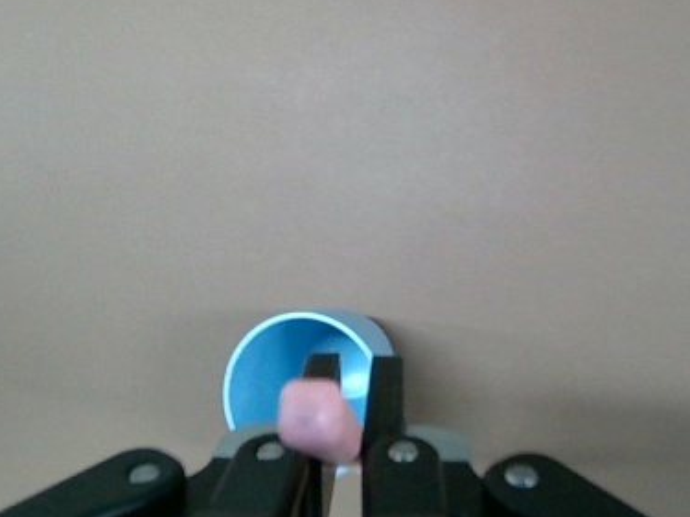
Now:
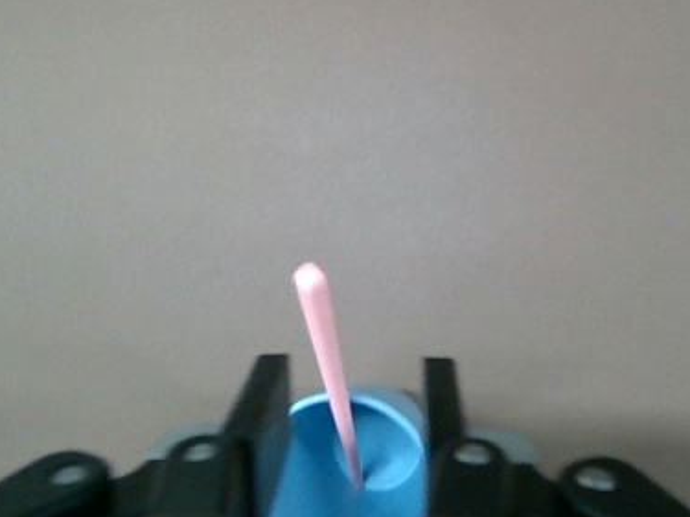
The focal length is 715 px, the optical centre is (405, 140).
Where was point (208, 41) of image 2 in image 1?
[219, 2]
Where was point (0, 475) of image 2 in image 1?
[31, 368]
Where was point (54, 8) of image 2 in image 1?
out of view
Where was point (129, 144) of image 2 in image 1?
[146, 92]
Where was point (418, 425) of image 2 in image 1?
[373, 344]
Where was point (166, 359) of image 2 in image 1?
[172, 280]
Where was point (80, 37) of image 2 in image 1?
out of view
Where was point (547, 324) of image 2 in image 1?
[501, 270]
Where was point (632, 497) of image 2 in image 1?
on the gripper
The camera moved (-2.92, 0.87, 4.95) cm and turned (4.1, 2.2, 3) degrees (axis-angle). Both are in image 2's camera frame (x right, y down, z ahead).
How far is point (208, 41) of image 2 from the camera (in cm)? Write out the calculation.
Match in image 1: (219, 2)
Lens distortion: small
Corrected for the turn = (219, 2) rotated by (-4.1, -2.2, -3) degrees = (186, 64)
Parallax in y = 64 - 41 = 23 px
Pixels from centre = 64 - 140 = -76 px
Depth = (focal length * move down - pixels from centre * move ahead) / parallax = (715 * 0.87 - (-76) * 4.95) / 23 = (622.05 - (-376.2)) / 23 = 998.25 / 23 = 43.4 cm
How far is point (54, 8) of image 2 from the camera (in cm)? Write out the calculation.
Match in image 1: out of view, so can't triangulate
Depth by eye ≈ 44.7 cm
